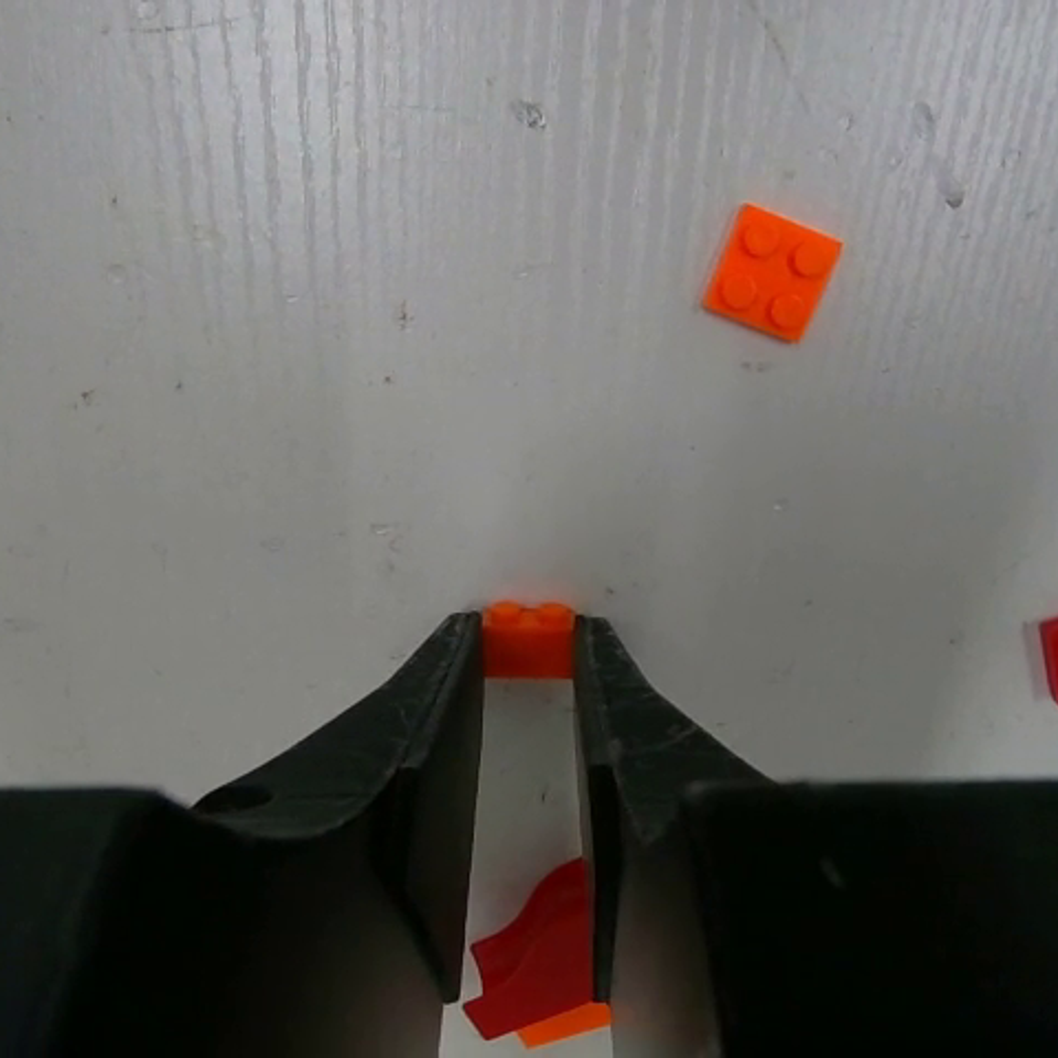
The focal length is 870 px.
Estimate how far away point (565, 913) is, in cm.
15.9
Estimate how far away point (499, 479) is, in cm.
14.2
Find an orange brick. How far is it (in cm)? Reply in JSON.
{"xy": [770, 276], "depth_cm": 12.9}
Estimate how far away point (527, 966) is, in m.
0.16
